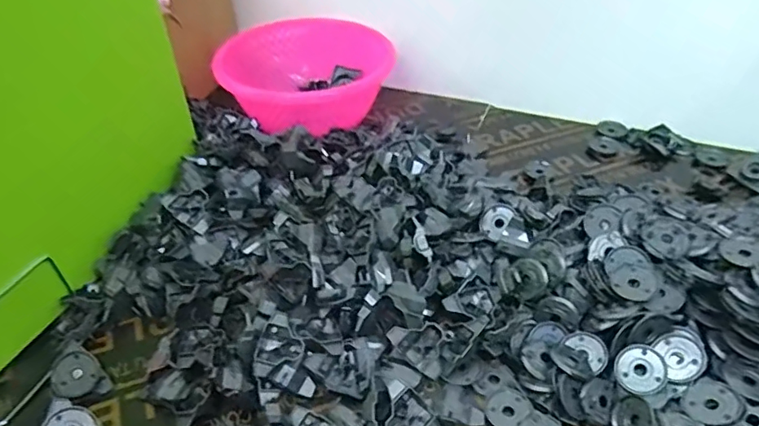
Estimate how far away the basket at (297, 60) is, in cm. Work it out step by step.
Opposite edges: (211, 64), (391, 73)
True size ≈ 27.6 cm
Size in the image = √((391 − 211)² + (73 − 64)²) = 180 px
Focal length ≈ 540 px
Depth = focal length × true size ÷ size in the image = 540 × 27.6 ÷ 180 = 82.8 cm
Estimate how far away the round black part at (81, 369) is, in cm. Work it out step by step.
Opposite edges: (49, 384), (112, 384)
True size ≈ 6.1 cm
Size in the image = 112 − 49 = 63 px
Depth = focal length × true size ÷ size in the image = 540 × 6.1 ÷ 63 = 52.3 cm
